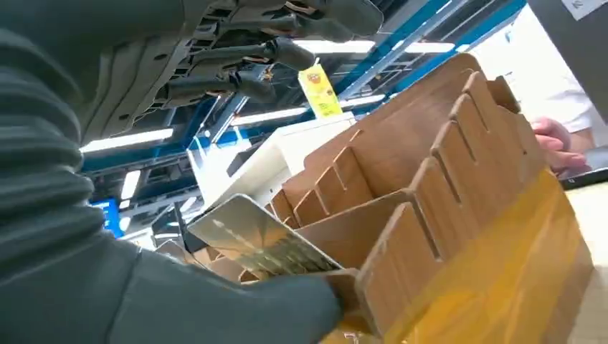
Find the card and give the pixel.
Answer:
(259, 240)

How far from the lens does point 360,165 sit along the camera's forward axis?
256 millimetres

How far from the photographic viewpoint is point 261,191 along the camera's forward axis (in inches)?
40.60
